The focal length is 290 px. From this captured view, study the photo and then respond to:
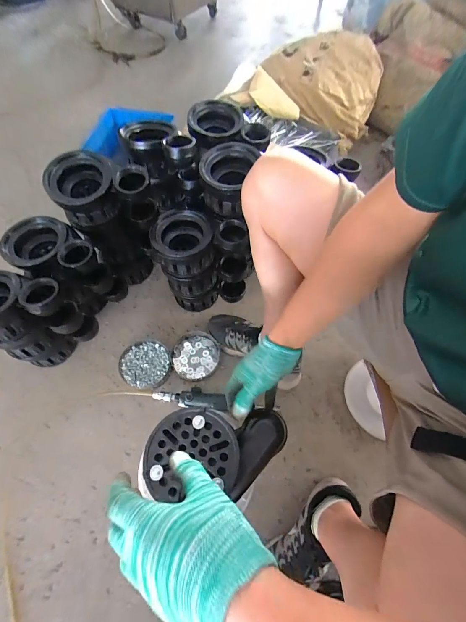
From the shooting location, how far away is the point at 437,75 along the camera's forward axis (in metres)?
1.04

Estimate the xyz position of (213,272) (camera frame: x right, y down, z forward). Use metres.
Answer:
(-0.052, -0.101, 0.771)

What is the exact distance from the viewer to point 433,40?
3.710ft

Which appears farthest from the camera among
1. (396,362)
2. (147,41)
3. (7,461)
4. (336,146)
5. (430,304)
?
(147,41)

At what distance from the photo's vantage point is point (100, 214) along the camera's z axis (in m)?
0.67

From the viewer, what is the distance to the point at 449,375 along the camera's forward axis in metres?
0.29

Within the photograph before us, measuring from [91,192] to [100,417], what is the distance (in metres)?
0.55

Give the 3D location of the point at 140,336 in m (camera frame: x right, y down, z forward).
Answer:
(-0.268, 0.073, 0.840)

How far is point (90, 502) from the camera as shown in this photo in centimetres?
64.8

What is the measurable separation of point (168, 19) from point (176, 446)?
211.2 cm

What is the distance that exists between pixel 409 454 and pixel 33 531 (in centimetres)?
75.0

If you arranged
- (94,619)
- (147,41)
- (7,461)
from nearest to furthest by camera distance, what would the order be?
(94,619) → (7,461) → (147,41)

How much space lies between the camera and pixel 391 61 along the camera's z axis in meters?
1.12

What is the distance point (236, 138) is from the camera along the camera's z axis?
739 millimetres

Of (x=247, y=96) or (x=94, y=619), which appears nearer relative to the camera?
(x=94, y=619)

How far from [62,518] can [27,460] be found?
154mm

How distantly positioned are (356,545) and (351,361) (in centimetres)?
46.4

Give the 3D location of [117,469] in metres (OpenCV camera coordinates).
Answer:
(-0.270, 0.370, 0.681)

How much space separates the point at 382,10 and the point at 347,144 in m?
0.59

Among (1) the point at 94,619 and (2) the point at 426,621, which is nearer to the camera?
(2) the point at 426,621

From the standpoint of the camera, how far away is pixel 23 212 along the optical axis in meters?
1.12

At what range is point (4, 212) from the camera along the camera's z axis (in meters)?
1.07

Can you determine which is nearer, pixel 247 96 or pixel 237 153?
pixel 237 153
